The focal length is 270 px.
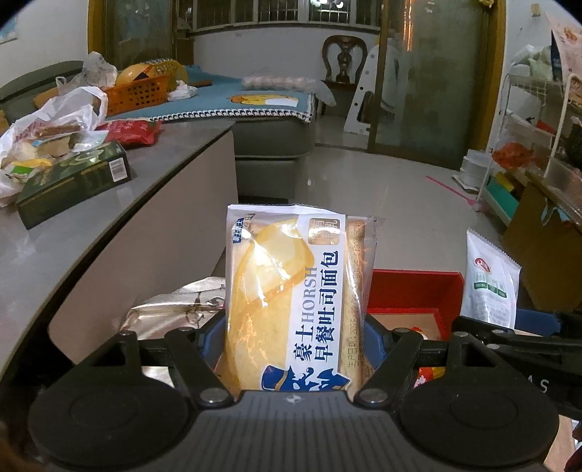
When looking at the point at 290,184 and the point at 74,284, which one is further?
the point at 290,184

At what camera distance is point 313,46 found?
2131mm

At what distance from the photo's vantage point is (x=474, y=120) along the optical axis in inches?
52.45

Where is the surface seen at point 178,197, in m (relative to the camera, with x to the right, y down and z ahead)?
(-0.187, -0.090, 0.407)

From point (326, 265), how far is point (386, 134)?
1.752 meters

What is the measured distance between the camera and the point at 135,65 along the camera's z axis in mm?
713

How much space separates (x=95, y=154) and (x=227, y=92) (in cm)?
78.9

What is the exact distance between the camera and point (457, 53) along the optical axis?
1.129 metres

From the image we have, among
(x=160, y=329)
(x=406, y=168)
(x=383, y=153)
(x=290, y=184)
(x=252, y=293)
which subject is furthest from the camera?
(x=383, y=153)

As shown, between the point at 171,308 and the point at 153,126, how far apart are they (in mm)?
433

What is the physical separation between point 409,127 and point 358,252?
1763 millimetres

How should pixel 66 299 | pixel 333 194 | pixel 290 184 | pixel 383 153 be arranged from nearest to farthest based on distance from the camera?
pixel 66 299 → pixel 290 184 → pixel 333 194 → pixel 383 153

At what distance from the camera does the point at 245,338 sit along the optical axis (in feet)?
0.422

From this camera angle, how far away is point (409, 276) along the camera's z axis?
0.301 metres

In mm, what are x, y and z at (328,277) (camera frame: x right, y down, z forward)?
(18, 13, 137)

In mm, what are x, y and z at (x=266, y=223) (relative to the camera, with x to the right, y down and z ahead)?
(-15, -16, 150)

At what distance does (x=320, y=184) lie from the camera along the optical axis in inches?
47.66

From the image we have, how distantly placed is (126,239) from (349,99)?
261.8 centimetres

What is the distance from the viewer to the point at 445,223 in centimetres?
101.9

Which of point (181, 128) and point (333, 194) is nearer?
point (181, 128)

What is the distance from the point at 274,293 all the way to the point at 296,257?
0.87 inches

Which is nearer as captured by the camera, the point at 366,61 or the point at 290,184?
the point at 290,184

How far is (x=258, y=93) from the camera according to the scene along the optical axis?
806 millimetres
